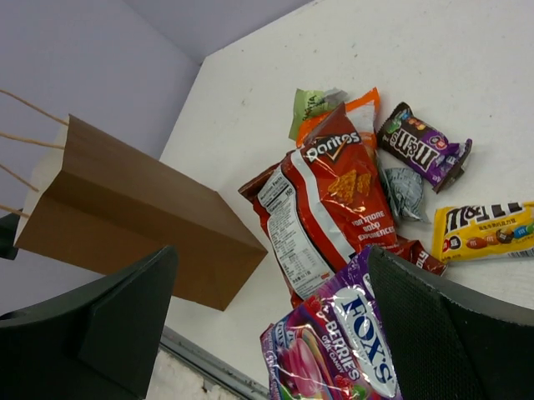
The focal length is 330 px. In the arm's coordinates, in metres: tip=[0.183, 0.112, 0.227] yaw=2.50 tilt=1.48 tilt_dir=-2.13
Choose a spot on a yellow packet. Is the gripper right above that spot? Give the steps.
Yellow packet: at (470, 232)
Spot straight below the gripper: (438, 327)
Error right in the image ~ 0.054 m
Error up in the image ~ 0.064 m
Image right, in the arm's axes = (cos(yaw), sin(yaw)) = (cos(2.50), sin(2.50)) = (-0.801, 0.598)
Image up, in the arm's axes = (-sin(yaw), cos(yaw)) = (-0.598, -0.801)
Move = error right * image right + error up * image up = 0.054 * (-0.801, 0.598) + 0.064 * (-0.598, -0.801) = (-0.082, -0.019) m
Target = tip + move = (0.183, 0.112) + (-0.082, -0.019) = (0.101, 0.093) m
Length of the move = sqrt((-0.082)**2 + (-0.019)**2) = 0.084 m
Lined up (within 0.02 m)? 0.084 >= 0.02, so no
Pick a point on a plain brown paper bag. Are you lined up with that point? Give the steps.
Plain brown paper bag: at (108, 204)
Spot straight below the gripper: (438, 327)
Error right in the image ~ -0.225 m
Error up in the image ~ 0.118 m
Image right, in the arm's axes = (cos(yaw), sin(yaw)) = (cos(2.50), sin(2.50)) = (-0.801, 0.598)
Image up, in the arm's axes = (-sin(yaw), cos(yaw)) = (-0.598, -0.801)
Move = error right * image right + error up * image up = -0.225 * (-0.801, 0.598) + 0.118 * (-0.598, -0.801) = (0.110, -0.229) m
Target = tip + move = (0.183, 0.112) + (0.110, -0.229) = (0.293, -0.117) m
Length of the move = sqrt(0.110**2 + (-0.229)**2) = 0.254 m
Lined up (within 0.02 m)? 0.254 >= 0.02, so no
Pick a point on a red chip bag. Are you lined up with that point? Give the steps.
Red chip bag: at (319, 202)
Spot straight below the gripper: (438, 327)
Error right in the image ~ -0.059 m
Error up in the image ~ 0.119 m
Image right, in the arm's axes = (cos(yaw), sin(yaw)) = (cos(2.50), sin(2.50)) = (-0.801, 0.598)
Image up, in the arm's axes = (-sin(yaw), cos(yaw)) = (-0.598, -0.801)
Move = error right * image right + error up * image up = -0.059 * (-0.801, 0.598) + 0.119 * (-0.598, -0.801) = (-0.024, -0.131) m
Target = tip + move = (0.183, 0.112) + (-0.024, -0.131) = (0.159, -0.019) m
Length of the move = sqrt((-0.024)**2 + (-0.131)**2) = 0.133 m
Lined up (within 0.02 m)? 0.133 >= 0.02, so no
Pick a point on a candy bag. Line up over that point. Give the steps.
Candy bag: at (409, 137)
Spot straight below the gripper: (438, 327)
Error right in the image ~ 0.029 m (as if seen from straight overhead; perspective puts the point's pixel left of the landing spot)
Error up in the image ~ 0.192 m
Image right, in the arm's axes = (cos(yaw), sin(yaw)) = (cos(2.50), sin(2.50)) = (-0.801, 0.598)
Image up, in the arm's axes = (-sin(yaw), cos(yaw)) = (-0.598, -0.801)
Move = error right * image right + error up * image up = 0.029 * (-0.801, 0.598) + 0.192 * (-0.598, -0.801) = (-0.138, -0.136) m
Target = tip + move = (0.183, 0.112) + (-0.138, -0.136) = (0.045, -0.024) m
Length of the move = sqrt((-0.138)**2 + (-0.136)**2) = 0.194 m
Lined up before the move (within 0.02 m)? 0.194 >= 0.02, so no
